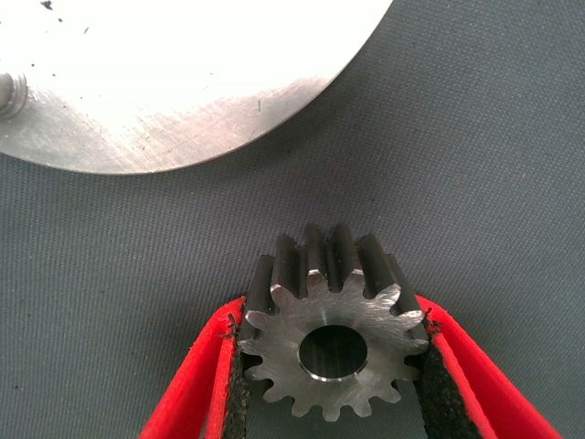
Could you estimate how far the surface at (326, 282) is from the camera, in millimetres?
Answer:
72 mm.
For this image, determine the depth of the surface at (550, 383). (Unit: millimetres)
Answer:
115 mm.
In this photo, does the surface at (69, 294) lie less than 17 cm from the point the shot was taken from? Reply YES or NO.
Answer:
YES.
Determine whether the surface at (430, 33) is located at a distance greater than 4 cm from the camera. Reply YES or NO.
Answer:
YES.
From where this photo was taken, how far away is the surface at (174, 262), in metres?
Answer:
0.099 m.
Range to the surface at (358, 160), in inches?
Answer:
3.5 in.
